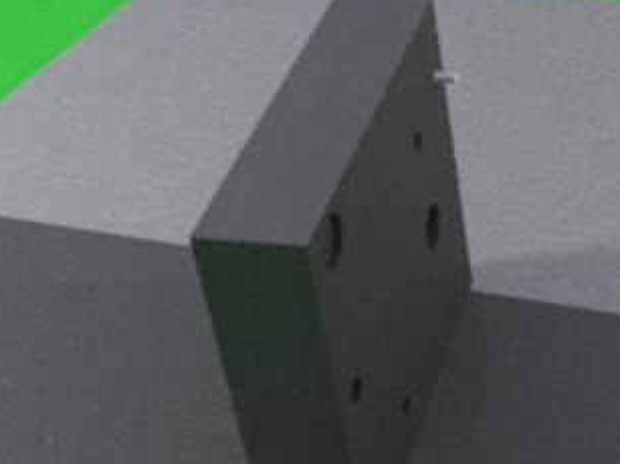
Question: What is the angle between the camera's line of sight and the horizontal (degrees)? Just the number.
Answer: 37

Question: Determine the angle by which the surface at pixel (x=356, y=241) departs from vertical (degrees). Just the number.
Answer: 0

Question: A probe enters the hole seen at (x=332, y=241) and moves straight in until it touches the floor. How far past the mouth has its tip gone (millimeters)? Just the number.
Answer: 4

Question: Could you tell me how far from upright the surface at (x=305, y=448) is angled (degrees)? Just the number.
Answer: 0

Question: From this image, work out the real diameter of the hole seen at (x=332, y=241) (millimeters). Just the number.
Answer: 25

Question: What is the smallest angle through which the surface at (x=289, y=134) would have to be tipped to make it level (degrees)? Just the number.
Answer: 0

